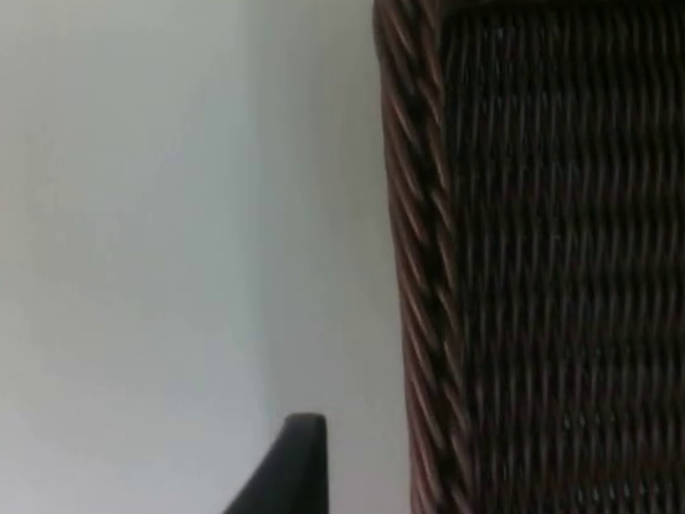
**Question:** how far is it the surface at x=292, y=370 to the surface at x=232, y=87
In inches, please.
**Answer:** 3.8 inches

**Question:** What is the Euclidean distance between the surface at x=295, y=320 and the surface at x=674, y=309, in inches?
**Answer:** 5.1 inches

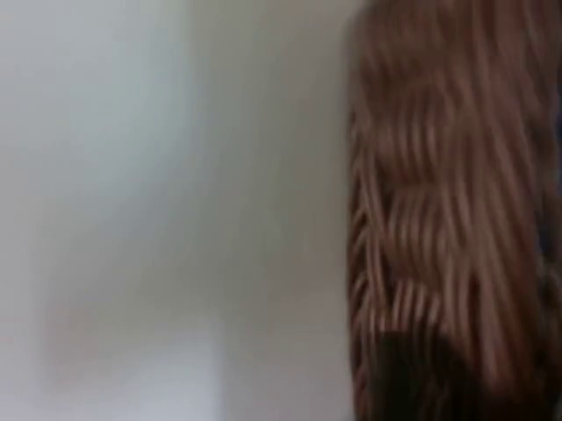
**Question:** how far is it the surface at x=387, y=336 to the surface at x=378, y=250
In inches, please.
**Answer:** 0.7 inches

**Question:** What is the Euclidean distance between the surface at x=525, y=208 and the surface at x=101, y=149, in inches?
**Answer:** 3.5 inches

